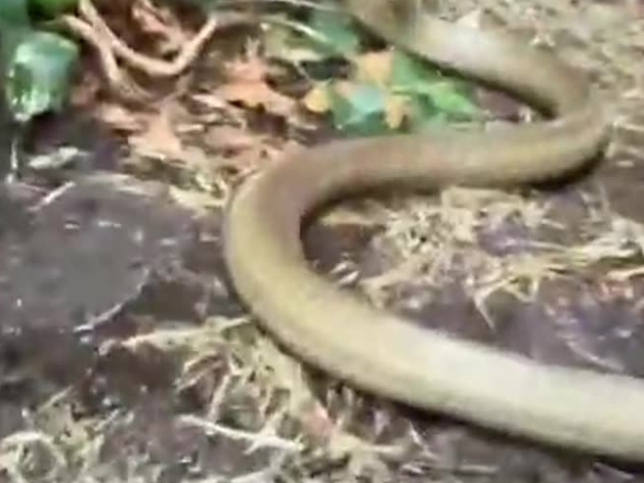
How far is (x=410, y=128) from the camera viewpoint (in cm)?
219

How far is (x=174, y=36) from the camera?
2.19 metres

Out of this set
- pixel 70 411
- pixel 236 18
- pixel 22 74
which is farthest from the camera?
pixel 236 18

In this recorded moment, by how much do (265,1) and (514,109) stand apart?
390 mm

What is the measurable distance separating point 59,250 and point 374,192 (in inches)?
16.9

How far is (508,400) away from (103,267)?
18.3 inches

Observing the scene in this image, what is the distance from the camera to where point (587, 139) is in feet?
7.00

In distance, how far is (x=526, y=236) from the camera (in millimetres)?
1975

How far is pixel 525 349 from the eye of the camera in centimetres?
174

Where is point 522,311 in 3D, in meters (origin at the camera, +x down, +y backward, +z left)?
(0.08, -1.80, -0.22)

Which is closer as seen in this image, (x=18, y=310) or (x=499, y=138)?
(x=18, y=310)

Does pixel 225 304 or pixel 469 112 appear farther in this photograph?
pixel 469 112

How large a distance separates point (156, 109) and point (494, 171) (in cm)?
44

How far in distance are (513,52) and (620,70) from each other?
225mm

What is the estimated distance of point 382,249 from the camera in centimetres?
191

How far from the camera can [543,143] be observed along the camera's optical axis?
2.09 metres

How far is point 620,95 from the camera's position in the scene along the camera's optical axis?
2.40 metres

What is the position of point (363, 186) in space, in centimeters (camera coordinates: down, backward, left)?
(-7, -200, -5)

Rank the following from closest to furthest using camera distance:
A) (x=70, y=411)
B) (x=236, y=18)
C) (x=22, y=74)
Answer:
(x=70, y=411), (x=22, y=74), (x=236, y=18)

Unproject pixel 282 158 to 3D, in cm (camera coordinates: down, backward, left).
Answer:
(-10, -194, 5)

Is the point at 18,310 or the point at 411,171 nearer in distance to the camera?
the point at 18,310

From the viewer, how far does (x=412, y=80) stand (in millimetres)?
2317

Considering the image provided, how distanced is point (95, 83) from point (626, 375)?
805 mm
